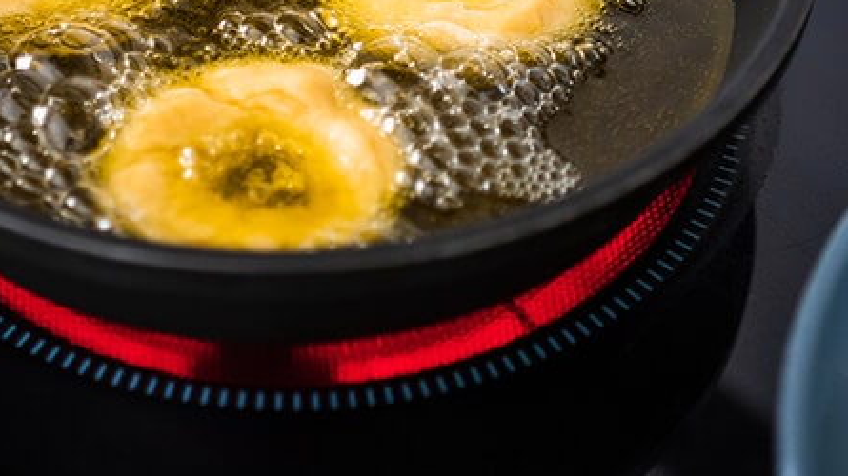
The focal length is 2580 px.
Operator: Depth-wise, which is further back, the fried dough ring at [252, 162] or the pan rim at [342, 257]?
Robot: The fried dough ring.
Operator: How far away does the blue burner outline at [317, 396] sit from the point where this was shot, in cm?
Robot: 62.0 centimeters.
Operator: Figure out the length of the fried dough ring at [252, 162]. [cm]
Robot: 7.4 centimeters.
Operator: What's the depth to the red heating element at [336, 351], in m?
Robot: 0.616 meters.
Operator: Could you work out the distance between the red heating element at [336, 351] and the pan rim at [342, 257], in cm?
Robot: 8.1 centimeters.
